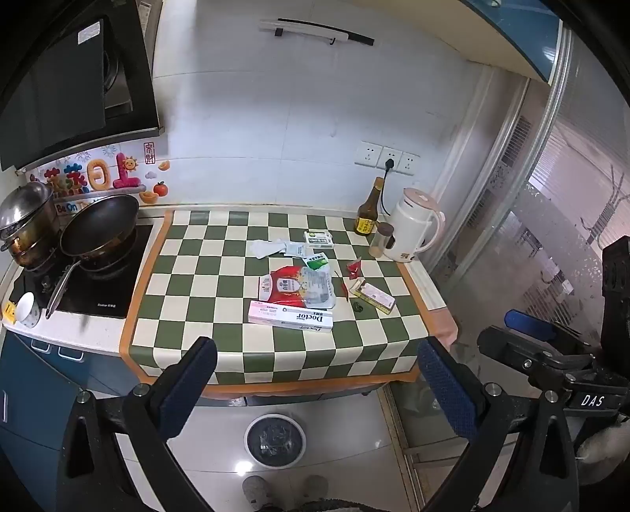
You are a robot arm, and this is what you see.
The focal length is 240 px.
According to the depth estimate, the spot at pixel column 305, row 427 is 106 cm from the camera.
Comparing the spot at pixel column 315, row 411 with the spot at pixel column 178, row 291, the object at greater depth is the spot at pixel column 315, row 411.
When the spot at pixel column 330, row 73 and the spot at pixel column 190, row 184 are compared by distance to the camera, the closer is the spot at pixel column 330, row 73.
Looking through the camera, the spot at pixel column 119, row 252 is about 53 cm away.
